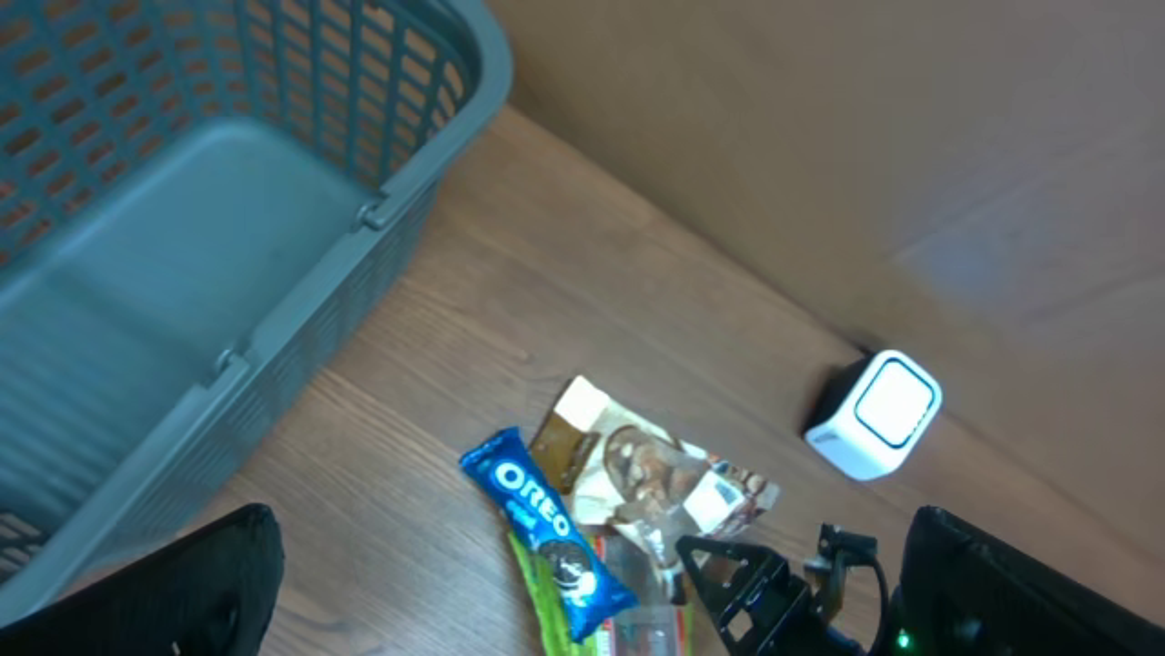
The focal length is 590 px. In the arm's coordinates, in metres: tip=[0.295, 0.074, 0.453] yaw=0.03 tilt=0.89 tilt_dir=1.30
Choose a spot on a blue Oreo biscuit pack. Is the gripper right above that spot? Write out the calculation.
Blue Oreo biscuit pack: at (499, 465)
Spot straight below the gripper: (395, 561)
Offset right in the image ≈ 0.077 m
Offset up in the image ≈ 0.082 m
Image right, in the arm's axes = (cos(yaw), sin(yaw)) = (cos(0.03), sin(0.03)) = (1.000, 0.030)
Image up, in the arm's axes = (-sin(yaw), cos(yaw)) = (-0.030, 1.000)
Move = offset right * image right + offset up * image up = 0.077 * (1.000, 0.030) + 0.082 * (-0.030, 1.000) = (0.075, 0.084) m
Target = tip + move = (0.295, 0.074) + (0.075, 0.084) = (0.370, 0.158) m
Length of the move = sqrt(0.075^2 + 0.084^2) = 0.113 m
Lined up (within 0.02 m)? 0.113 >= 0.02, so no
